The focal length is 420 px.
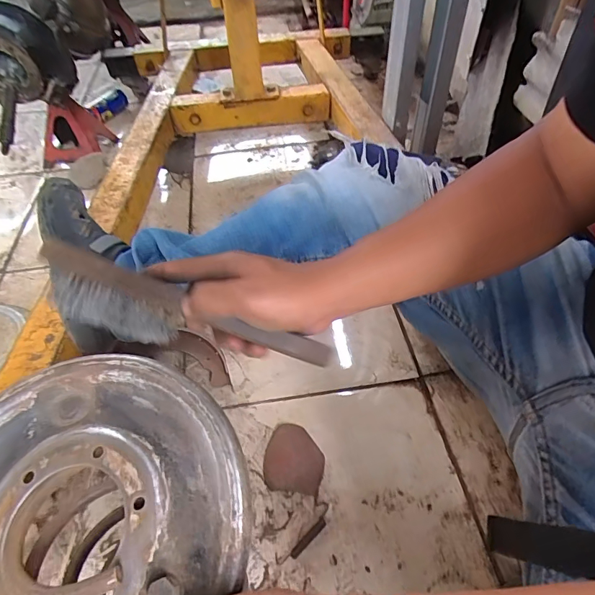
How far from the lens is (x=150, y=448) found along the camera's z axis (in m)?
0.34

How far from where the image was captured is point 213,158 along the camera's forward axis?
1191 mm

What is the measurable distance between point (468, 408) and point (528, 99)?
2.255 feet

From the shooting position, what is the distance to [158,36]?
173.5 centimetres

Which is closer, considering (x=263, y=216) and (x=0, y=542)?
(x=0, y=542)

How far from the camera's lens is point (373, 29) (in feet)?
4.40

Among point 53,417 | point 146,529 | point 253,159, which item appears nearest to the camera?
point 146,529

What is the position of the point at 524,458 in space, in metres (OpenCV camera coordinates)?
(0.185, 0.131, 0.343)

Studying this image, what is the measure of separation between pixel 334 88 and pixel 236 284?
944 mm

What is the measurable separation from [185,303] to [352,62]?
5.036ft

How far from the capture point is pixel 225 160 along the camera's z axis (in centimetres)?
118.9

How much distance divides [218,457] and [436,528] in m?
0.40

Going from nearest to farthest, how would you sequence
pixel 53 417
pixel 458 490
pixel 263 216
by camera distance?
pixel 53 417 < pixel 263 216 < pixel 458 490

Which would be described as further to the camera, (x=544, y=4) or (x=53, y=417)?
(x=544, y=4)

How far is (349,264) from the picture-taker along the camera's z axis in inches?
12.38

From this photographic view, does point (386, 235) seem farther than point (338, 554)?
No

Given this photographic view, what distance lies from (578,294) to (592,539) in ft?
0.65

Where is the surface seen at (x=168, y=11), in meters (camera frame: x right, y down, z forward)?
(-0.523, -1.158, 1.698)

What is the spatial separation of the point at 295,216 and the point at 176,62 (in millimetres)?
930

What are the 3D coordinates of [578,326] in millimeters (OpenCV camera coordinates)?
(233, 24, 348)

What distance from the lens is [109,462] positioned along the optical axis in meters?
0.33

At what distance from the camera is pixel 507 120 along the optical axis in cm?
96.6

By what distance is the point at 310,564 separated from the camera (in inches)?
21.19
